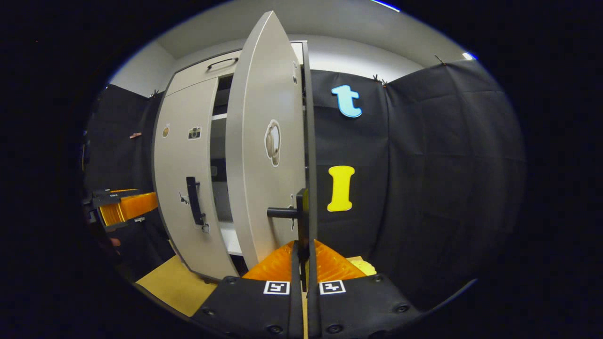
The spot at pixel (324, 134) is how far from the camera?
about 63.1 centimetres

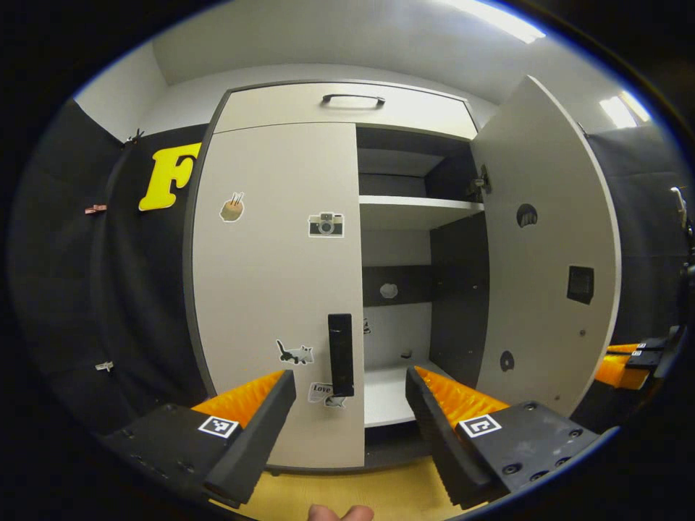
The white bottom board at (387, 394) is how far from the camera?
about 46.5 centimetres

